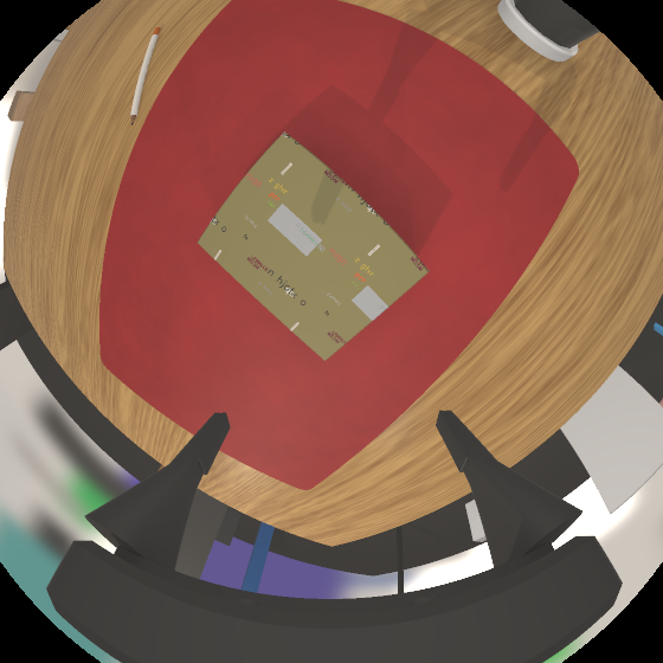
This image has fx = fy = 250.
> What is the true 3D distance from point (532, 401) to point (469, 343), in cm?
13.5 cm
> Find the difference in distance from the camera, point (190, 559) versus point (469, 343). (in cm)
110.0 cm
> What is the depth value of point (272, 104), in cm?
13.2 cm
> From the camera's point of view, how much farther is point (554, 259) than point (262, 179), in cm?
3.3 cm
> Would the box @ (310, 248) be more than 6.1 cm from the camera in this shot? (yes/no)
yes
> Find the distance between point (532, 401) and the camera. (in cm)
22.1 cm
